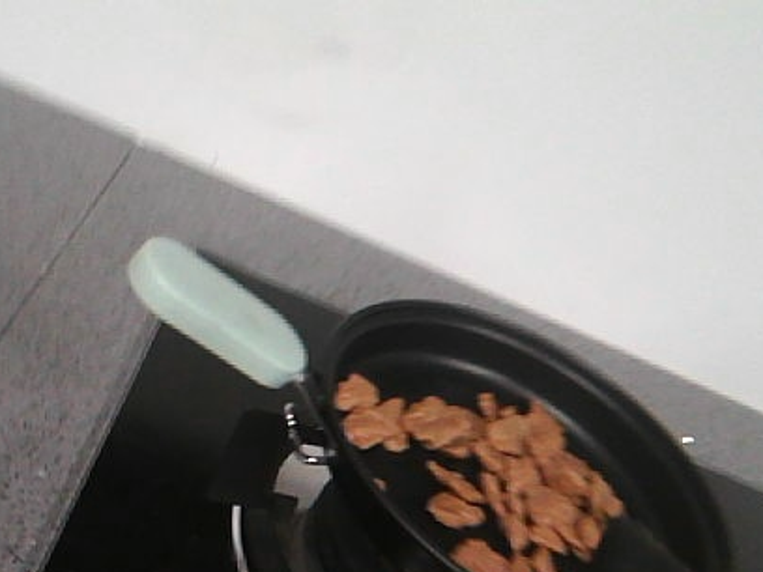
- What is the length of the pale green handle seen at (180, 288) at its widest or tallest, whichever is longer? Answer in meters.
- I'd guess 0.065 meters.
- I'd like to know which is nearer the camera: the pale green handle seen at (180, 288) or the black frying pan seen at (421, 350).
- The pale green handle.
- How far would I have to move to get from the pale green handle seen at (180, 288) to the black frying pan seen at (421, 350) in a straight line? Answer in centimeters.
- Roughly 15.3 centimeters.
